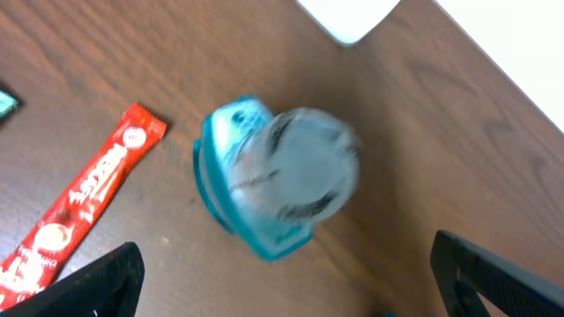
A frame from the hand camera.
- Need to know: does aligning with the red stick packet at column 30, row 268 require a leftward move of the jaws?
- yes
- Camera frame question: should the TCP go up or down to point at the red stick packet?
- down
- Project the fingertip-to-red stick packet vector onto the approach axis: how long is it?
- 6.3 cm
